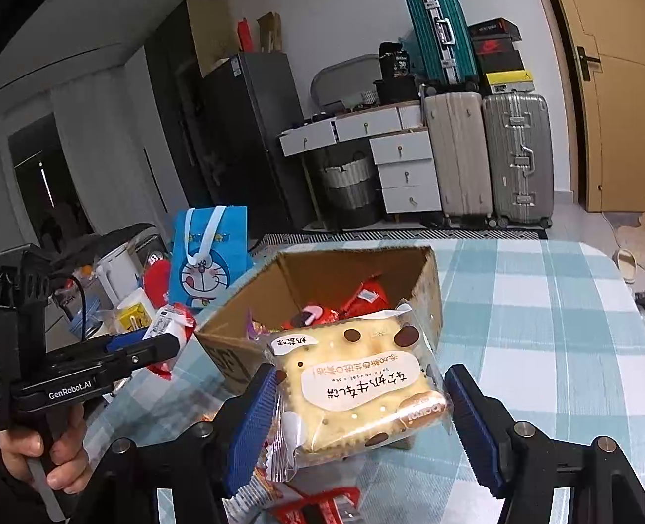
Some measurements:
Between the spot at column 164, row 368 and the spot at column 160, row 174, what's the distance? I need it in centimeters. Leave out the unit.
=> 384.5
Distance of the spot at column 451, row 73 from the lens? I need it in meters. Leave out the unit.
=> 1.643
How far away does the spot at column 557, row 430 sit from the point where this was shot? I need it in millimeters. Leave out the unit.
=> 175
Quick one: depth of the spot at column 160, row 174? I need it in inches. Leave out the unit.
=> 131.7
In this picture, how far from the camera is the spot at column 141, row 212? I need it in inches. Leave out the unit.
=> 132.2
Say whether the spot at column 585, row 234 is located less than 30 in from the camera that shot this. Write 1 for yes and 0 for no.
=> 0
